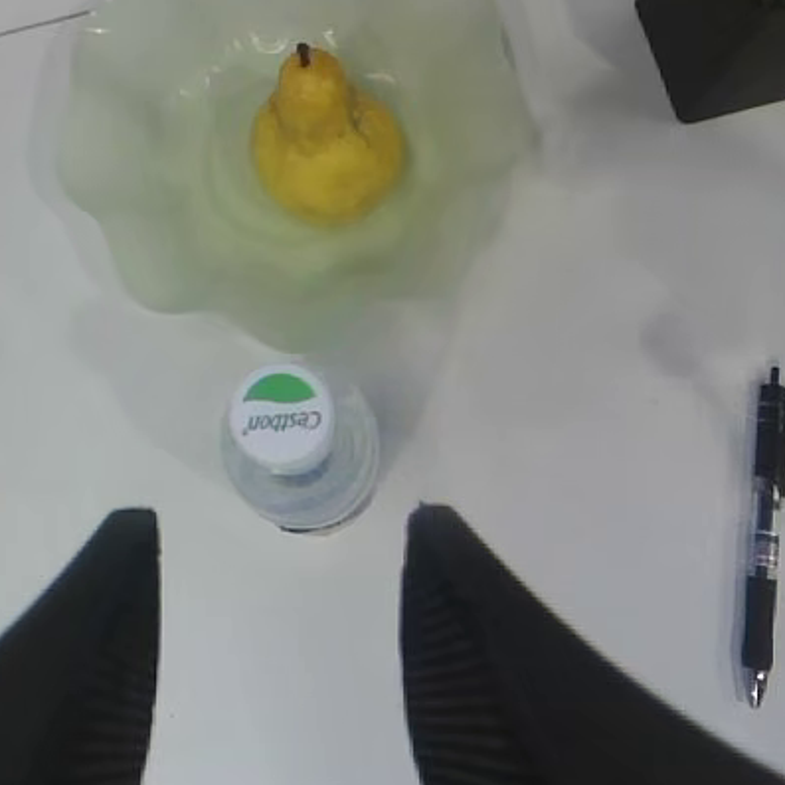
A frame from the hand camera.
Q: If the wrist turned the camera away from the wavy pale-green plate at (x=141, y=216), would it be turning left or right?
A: Right.
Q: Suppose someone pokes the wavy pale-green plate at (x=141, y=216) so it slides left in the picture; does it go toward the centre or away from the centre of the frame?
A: Away from the centre.
